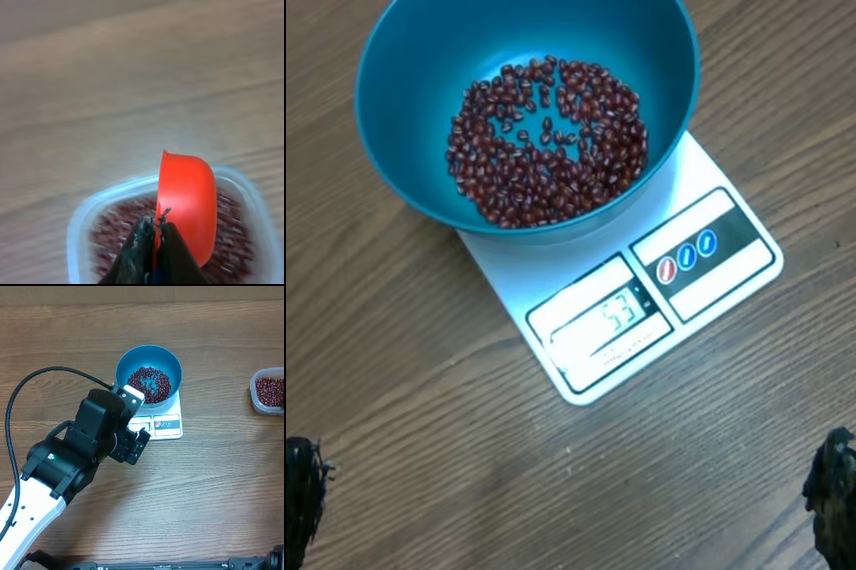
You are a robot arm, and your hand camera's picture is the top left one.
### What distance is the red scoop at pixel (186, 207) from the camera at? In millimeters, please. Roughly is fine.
around 111 mm

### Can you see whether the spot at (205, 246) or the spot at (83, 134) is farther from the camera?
the spot at (83, 134)

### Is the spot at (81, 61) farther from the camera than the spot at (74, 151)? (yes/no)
yes

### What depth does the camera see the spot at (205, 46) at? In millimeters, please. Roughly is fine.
around 339 mm

